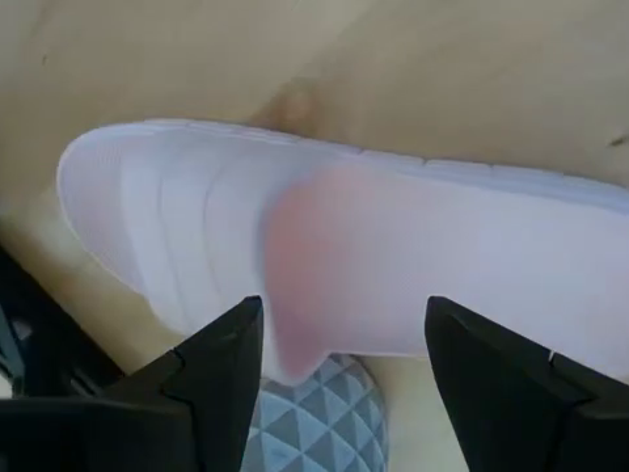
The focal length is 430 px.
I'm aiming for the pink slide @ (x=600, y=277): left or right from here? right
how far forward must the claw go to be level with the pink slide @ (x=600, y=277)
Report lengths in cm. Around 3.8 centimetres to go.
